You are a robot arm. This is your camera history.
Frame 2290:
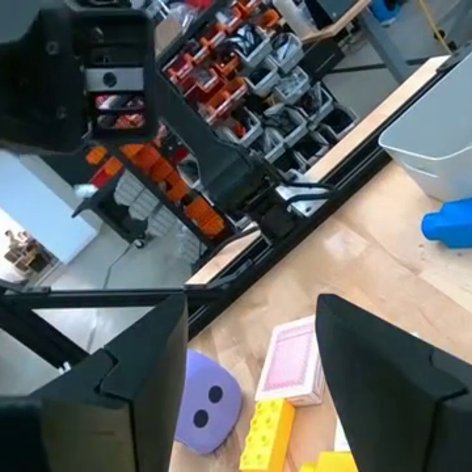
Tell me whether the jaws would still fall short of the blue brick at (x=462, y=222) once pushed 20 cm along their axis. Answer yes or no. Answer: yes
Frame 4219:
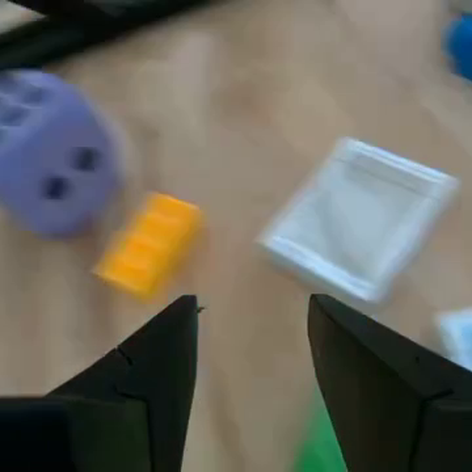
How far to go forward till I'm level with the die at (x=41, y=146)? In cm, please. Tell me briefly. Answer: About 15.1 cm, forward only.
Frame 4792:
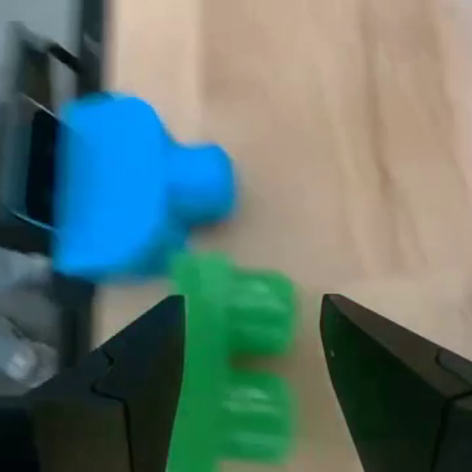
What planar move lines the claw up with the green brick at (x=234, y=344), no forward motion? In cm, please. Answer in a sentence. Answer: Move the gripper 0.4 cm left and 1.8 cm down.
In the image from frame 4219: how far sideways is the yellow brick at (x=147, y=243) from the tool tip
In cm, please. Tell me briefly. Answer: Should be 4.8 cm left.
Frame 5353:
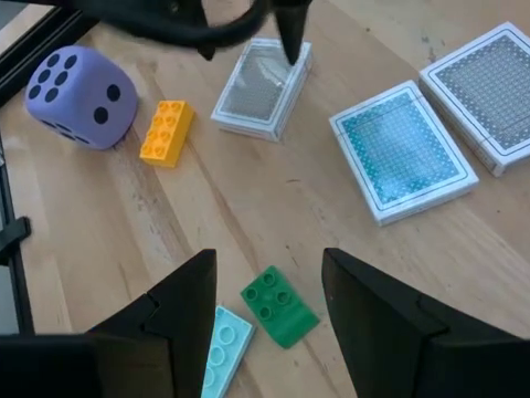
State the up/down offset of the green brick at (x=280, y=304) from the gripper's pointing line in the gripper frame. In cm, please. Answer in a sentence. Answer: Shift 9.5 cm down to line up.
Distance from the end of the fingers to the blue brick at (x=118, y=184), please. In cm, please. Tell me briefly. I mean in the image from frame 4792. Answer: 6.3 cm in a straight line.
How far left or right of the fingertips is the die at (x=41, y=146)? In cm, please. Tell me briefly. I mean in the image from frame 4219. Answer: 10.8 cm left.
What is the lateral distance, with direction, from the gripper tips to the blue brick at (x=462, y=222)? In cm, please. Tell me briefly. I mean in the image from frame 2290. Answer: Something like 20.5 cm right.
